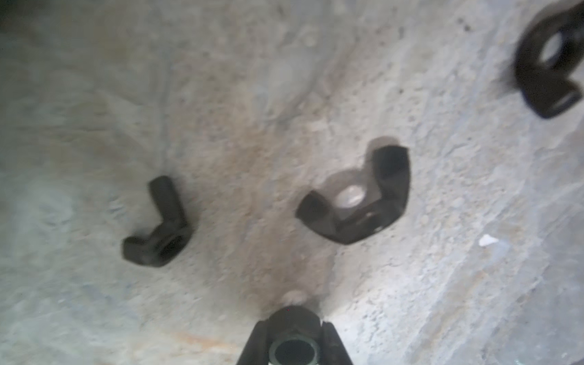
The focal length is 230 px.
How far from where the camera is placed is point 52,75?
0.064 m

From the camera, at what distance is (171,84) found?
0.215 ft

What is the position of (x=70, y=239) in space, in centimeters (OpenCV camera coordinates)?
(-7.9, 1.9, 8.0)

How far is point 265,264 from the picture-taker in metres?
0.084

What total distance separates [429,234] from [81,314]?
5.60 inches

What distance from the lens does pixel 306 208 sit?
77 millimetres

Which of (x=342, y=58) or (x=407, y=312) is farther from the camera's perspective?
(x=407, y=312)

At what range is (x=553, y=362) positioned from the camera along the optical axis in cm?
11.0

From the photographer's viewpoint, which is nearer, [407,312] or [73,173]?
[73,173]

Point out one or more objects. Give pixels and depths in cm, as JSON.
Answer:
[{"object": "hex nut", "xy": [293, 350], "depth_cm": 8.2}]

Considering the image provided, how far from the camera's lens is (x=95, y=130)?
0.226ft

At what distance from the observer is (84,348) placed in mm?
98

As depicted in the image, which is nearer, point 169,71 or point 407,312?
point 169,71

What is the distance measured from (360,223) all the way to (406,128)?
32 mm

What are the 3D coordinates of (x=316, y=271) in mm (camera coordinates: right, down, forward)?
(9, 32, 86)

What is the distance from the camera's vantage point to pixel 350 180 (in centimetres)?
7.5

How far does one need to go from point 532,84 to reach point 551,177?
0.034 meters
